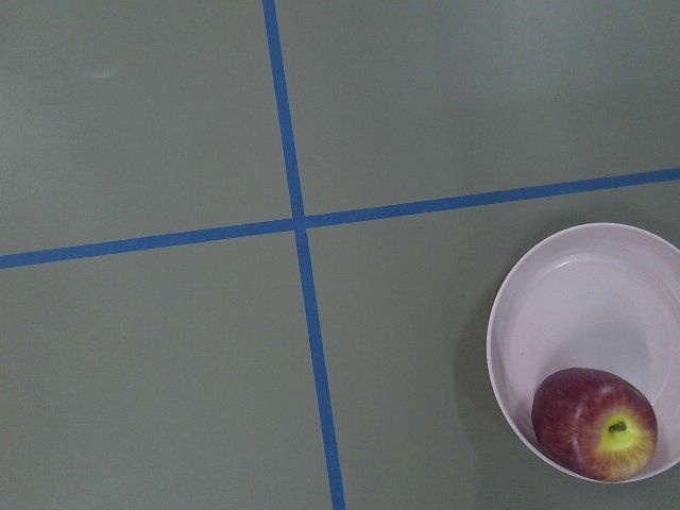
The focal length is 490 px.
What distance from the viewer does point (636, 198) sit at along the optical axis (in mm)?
425

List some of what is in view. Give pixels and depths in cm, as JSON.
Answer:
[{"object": "plate", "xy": [574, 308], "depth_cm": 40.6}]

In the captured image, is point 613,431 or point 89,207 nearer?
point 613,431

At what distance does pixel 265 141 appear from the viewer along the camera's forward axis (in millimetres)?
406

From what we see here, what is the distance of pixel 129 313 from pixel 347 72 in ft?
0.872

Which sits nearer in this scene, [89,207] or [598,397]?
[598,397]

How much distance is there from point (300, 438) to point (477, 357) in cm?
15.6

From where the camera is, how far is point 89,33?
405 millimetres

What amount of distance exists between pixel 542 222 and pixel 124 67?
37.0 centimetres

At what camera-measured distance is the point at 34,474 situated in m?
0.369

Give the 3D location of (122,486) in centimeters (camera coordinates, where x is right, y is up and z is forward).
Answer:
(-16.5, -17.4, 37.2)

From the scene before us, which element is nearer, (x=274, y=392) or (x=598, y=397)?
(x=598, y=397)

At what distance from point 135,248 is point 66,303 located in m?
0.067

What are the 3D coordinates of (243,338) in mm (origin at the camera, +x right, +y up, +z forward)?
(-76, -64, 390)

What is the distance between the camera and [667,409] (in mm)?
398

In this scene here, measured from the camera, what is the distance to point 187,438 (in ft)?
1.244

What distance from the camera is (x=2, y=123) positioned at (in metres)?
0.393

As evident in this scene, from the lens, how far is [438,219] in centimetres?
41.1
